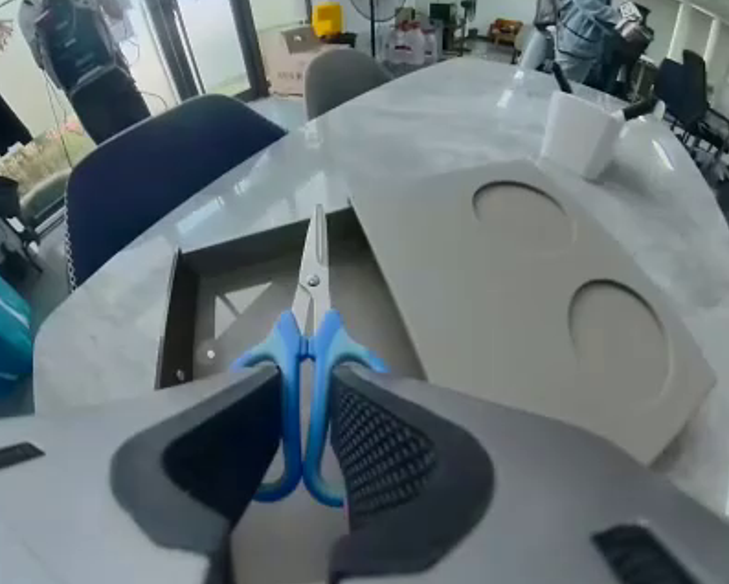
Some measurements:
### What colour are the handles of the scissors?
Blue

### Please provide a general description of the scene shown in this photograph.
A gripper holds a pair of scissors above a shallow open box on a pale, marbled table. A flat panel with two circular recesses lies beside the box, and a white container stands farther back. Chairs, glass doors and assorted items are visible in the room beyond.

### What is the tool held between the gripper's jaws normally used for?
Cutting paper and similar materials

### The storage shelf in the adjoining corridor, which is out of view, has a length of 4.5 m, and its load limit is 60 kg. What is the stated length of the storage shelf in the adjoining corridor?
The stated length of the storage shelf is 4.5 m.

### Q: distance between the marble worktop at (441, 136) and the shallow grey open box at (171, 320)?
I get 15.3 inches.

